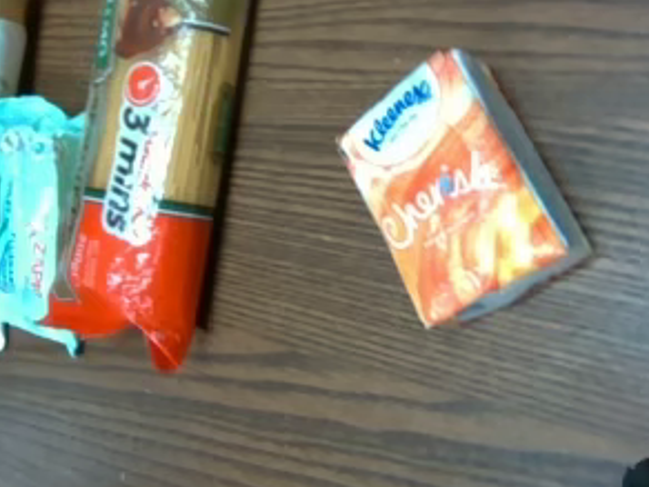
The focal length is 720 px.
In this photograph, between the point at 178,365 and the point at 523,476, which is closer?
the point at 523,476

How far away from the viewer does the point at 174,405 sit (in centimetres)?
32.5

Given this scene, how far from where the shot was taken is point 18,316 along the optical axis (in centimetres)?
36.9

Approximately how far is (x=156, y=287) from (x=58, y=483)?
0.486ft

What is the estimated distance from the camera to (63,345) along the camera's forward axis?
373 millimetres

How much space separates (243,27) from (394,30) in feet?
0.231

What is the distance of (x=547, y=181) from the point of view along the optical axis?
0.736ft

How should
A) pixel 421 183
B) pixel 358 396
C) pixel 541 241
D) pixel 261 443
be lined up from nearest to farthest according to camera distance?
1. pixel 541 241
2. pixel 421 183
3. pixel 358 396
4. pixel 261 443

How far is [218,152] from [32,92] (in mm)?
167

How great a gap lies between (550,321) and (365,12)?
5.32 inches

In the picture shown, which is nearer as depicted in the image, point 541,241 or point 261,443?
point 541,241

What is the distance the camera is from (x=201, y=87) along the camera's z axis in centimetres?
29.4

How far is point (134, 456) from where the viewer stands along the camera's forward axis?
1.105ft

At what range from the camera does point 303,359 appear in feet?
0.938

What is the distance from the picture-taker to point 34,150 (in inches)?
13.83

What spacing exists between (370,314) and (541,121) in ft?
0.298

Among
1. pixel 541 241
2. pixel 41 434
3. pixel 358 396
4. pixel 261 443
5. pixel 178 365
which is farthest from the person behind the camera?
pixel 41 434

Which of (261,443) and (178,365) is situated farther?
(178,365)

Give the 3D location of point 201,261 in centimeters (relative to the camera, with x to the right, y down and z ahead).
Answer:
(-5.3, 0.7, 30.4)

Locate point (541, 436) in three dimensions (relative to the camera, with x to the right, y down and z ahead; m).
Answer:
(0.068, 0.061, 0.232)

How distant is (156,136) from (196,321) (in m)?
0.084

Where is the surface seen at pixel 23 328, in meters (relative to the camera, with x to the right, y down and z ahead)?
(-0.161, 0.045, 0.377)

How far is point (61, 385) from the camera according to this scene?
1.223 ft
